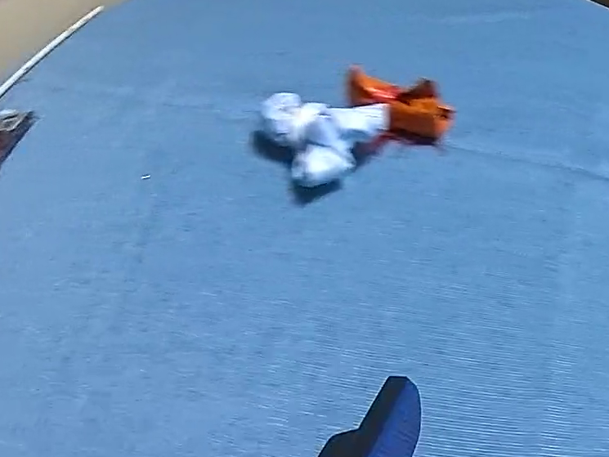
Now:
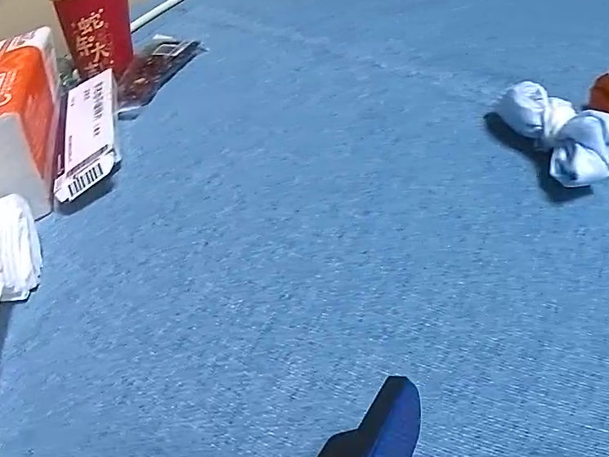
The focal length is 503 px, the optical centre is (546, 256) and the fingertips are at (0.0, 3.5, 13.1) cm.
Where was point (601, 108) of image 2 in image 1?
[348, 103]
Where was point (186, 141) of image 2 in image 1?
[23, 206]
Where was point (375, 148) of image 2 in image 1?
[156, 182]
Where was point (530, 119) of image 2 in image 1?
[278, 128]
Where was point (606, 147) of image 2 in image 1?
[341, 141]
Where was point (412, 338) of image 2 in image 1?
[166, 349]
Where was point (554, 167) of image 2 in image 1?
[296, 170]
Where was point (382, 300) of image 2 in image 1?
[147, 320]
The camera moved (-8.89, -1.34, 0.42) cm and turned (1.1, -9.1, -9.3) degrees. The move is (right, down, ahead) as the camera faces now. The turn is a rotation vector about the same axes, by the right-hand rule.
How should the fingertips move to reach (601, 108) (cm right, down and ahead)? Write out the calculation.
Match in image 1: (348, 103)
Lens distortion: too large to triangulate
Depth by eye ~ 30.0 cm
Right of the camera ~ 3.4 cm
Down from the camera ~ -9.1 cm
From the fingertips = (right, down, depth) - fingertips = (3.4, -9.1, 30.0) - (0.0, 3.5, 13.1) = (3.4, -12.6, 16.9) cm
If I closed now, would that point be between the fingertips? no
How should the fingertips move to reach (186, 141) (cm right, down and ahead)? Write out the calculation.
Match in image 1: (23, 206)
Lens distortion: too large to triangulate
Depth by eye ~ 23.2 cm
Right of the camera ~ -20.9 cm
Down from the camera ~ -6.7 cm
From the fingertips = (right, down, depth) - fingertips = (-20.9, -6.7, 23.2) - (0.0, 3.5, 13.1) = (-20.9, -10.2, 10.1) cm
If I closed now, would that point be between the fingertips? no
